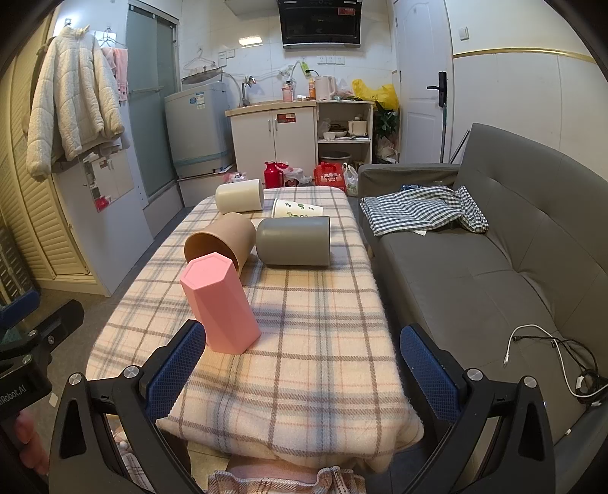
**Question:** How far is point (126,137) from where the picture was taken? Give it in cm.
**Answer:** Around 100.3 centimetres.

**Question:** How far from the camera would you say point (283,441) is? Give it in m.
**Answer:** That's 0.149 metres.

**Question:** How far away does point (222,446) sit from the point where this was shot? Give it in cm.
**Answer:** It's 14.3 centimetres away.

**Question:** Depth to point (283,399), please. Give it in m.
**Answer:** It's roughly 0.186 metres from the lens.

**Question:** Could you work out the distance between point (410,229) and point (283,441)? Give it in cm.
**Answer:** Estimated: 80.8 centimetres.

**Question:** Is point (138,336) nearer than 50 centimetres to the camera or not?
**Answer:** Yes

